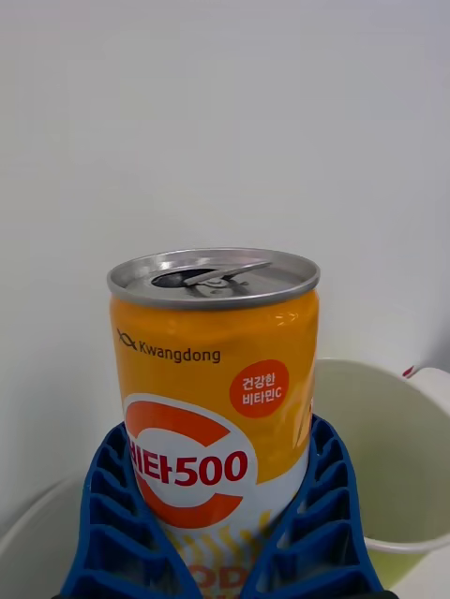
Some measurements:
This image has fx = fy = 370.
**Question:** I want to know how far the surface at <198, 2> is from the camera. Measure in inches. Return JSON.
**Answer:** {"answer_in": 8.1}

**Question:** closer one? the surface at <58, 487> / the surface at <119, 123>
Return JSON.
**Answer:** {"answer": "surface at <119, 123>"}

**Question:** How far does the surface at <42, 430> lie from the point of view of this shot in inches? Return JSON.
**Answer:** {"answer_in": 9.9}

**Question:** Compare the depth of the surface at <409, 331> and the surface at <19, 544>. Which is farther? Return JSON.
**Answer:** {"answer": "surface at <409, 331>"}

**Question:** how far apart the surface at <19, 544> and the surface at <198, 2>
Measure in inches. Return JSON.
**Answer:** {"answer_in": 14.2}

